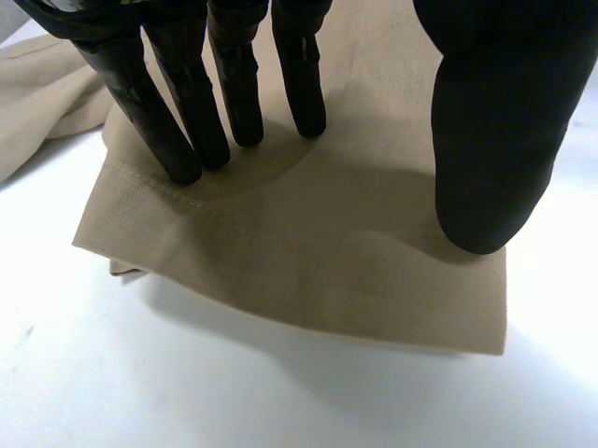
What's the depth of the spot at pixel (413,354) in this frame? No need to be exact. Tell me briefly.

The camera sees the spot at pixel (413,354) at a depth of 0.16 m.

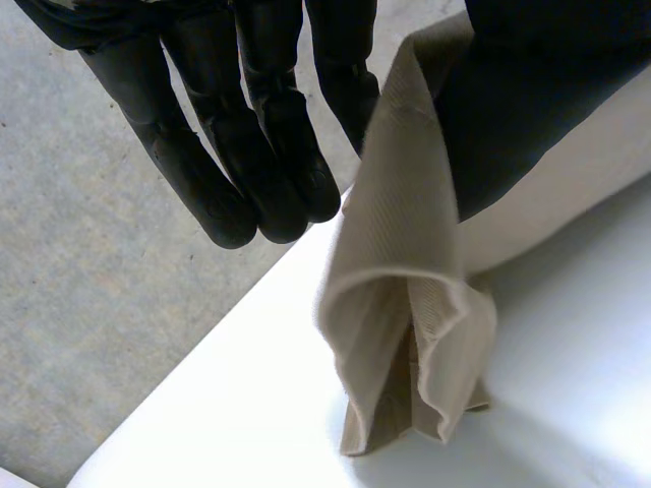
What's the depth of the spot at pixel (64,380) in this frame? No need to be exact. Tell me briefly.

The camera sees the spot at pixel (64,380) at a depth of 0.54 m.

